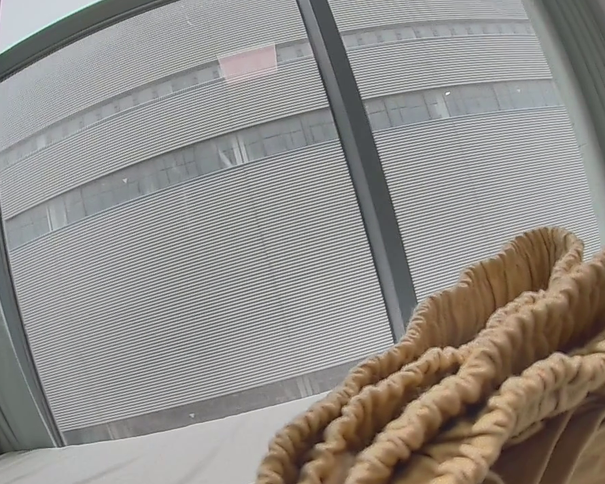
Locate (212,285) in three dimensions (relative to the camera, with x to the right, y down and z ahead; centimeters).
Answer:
(-30.6, 14.1, 117.2)

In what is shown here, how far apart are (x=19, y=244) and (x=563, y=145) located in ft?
6.947

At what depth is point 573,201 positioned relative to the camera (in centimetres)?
109.4

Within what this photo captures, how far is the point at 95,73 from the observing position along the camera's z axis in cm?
125.8

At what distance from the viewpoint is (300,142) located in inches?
48.14

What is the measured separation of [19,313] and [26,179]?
53.4 centimetres

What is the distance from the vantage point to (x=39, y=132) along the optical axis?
1.239 metres

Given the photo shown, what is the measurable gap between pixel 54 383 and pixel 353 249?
1.241 m

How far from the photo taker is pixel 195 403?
111.2 cm

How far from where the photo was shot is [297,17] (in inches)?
49.92

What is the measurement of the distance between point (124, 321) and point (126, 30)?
1150 mm

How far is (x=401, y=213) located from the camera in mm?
1109

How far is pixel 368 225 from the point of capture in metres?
1.170

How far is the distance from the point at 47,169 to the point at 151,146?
0.458 metres

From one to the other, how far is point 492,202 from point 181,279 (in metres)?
1.088

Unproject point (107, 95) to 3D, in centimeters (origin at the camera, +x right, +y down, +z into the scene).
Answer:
(-74.7, -58.6, 124.9)

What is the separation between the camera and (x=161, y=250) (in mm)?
1186

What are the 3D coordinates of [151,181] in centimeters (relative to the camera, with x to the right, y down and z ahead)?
(-53.5, -22.6, 121.3)
